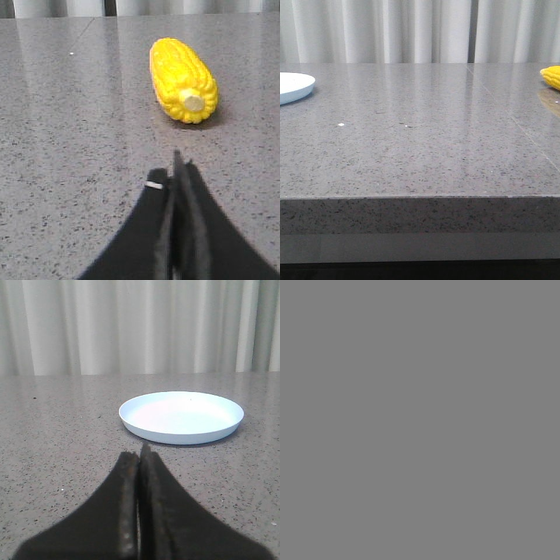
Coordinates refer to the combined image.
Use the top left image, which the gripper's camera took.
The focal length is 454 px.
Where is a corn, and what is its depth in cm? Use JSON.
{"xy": [183, 77], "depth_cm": 36.2}
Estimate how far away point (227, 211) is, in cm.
27.3
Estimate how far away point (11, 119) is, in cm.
40.0
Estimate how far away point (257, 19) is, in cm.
70.4
